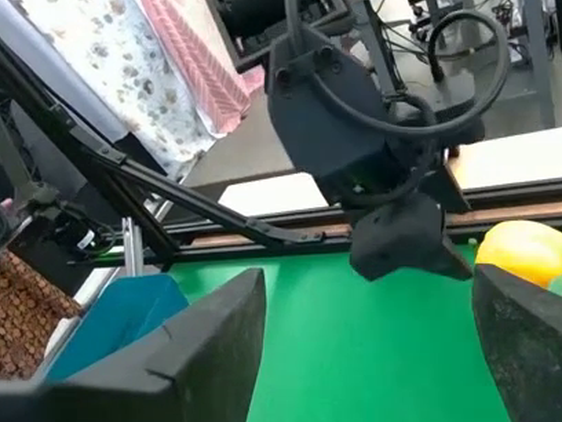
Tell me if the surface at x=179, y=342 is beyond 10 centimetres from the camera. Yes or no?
no
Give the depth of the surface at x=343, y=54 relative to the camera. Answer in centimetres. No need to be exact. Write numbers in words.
twenty-three centimetres
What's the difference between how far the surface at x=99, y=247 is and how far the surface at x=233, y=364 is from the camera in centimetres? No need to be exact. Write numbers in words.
seventy-seven centimetres
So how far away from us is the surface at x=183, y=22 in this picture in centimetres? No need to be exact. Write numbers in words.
two hundred seventy-five centimetres
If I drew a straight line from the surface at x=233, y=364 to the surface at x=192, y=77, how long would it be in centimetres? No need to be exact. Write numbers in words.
three hundred two centimetres
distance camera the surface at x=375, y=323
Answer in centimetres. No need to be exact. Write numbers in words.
forty-eight centimetres
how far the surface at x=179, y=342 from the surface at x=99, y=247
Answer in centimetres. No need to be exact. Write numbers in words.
eighty-four centimetres
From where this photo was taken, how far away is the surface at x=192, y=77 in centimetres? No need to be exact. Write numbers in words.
two hundred ninety-two centimetres
